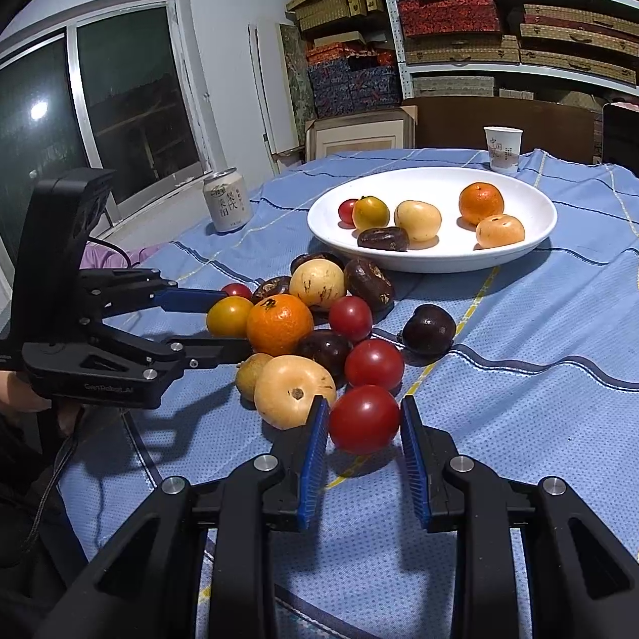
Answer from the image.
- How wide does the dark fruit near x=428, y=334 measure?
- 2.9 cm.
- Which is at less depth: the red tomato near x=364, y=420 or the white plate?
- The red tomato.
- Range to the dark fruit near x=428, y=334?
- 17.3 cm.
